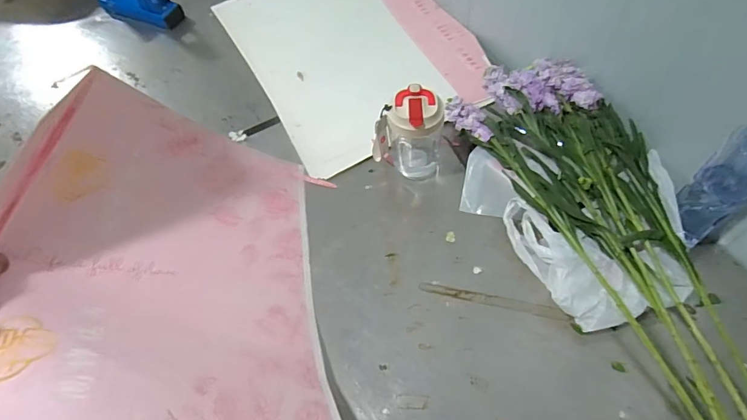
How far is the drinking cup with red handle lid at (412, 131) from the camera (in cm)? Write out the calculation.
Edges: (412, 83), (412, 179)
Physical span ≈ 15.4 cm
Apparent span = 179 - 83 = 96 px
Focal length ≈ 440 px
Distance from the camera = focal length × physical span / apparent span = 440 × 15.4 / 96 = 70.6 cm
